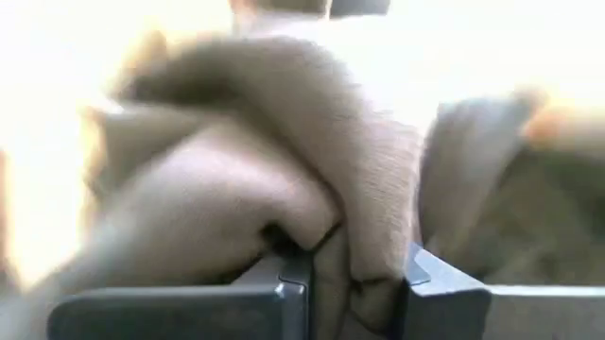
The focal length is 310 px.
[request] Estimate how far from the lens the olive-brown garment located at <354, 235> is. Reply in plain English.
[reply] The z-distance from the camera to the olive-brown garment located at <354, 235> is 7.3 cm.
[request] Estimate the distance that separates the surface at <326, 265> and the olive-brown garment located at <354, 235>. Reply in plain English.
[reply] The segment joining the surface at <326, 265> and the olive-brown garment located at <354, 235> has a length of 1.0 cm.
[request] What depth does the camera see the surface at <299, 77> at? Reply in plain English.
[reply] Relative to the camera, the surface at <299, 77> sits at a depth of 8.6 cm.
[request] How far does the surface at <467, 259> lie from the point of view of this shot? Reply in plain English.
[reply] The distance from the camera to the surface at <467, 259> is 16.1 cm.
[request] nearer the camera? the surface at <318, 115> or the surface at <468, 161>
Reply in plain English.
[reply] Of the surface at <318, 115> and the surface at <468, 161>, nearest the camera position is the surface at <318, 115>.
